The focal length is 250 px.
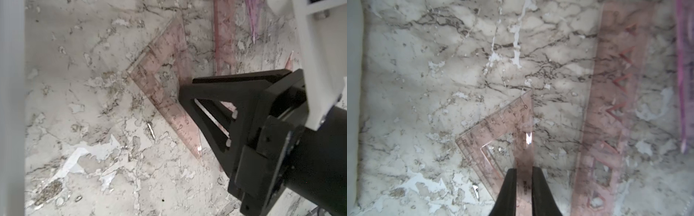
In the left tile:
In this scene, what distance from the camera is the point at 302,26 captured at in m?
0.12

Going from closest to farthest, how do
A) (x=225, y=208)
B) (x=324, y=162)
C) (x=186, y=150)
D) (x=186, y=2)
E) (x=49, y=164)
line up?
(x=324, y=162) < (x=49, y=164) < (x=186, y=2) < (x=186, y=150) < (x=225, y=208)

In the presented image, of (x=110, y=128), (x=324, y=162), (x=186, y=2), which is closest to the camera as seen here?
(x=324, y=162)

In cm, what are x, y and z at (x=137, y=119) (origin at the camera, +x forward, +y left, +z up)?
(19.2, 2.8, -0.8)

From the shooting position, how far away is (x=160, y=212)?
218mm

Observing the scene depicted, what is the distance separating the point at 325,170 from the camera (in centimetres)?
12.0

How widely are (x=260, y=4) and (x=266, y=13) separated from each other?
15mm

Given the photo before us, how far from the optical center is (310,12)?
0.11 meters

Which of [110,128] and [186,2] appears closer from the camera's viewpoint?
[110,128]

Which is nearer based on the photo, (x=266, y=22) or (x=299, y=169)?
(x=299, y=169)

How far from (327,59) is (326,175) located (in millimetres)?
54

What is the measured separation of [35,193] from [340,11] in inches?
7.44

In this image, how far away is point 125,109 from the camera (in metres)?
0.18

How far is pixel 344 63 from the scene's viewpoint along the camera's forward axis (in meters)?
0.12

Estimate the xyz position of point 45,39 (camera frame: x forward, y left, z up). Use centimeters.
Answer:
(14.6, 7.3, 3.7)

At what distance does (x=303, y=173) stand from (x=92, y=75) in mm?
137

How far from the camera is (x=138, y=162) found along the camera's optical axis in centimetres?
19.7

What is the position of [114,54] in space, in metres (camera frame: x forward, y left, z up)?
(0.174, 0.040, 0.034)

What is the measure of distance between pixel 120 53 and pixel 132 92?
2.8 centimetres

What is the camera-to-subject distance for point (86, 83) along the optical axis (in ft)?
0.54

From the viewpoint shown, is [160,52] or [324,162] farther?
[160,52]

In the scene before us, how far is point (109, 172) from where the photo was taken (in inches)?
7.15

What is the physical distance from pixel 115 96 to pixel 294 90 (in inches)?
4.60
